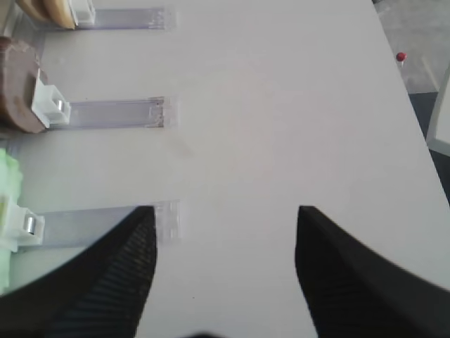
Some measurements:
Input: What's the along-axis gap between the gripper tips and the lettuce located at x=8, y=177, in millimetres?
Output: About 162 millimetres
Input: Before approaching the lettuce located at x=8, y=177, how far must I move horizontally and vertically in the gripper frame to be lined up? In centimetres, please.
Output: Left 18.2 centimetres / down 5.4 centimetres
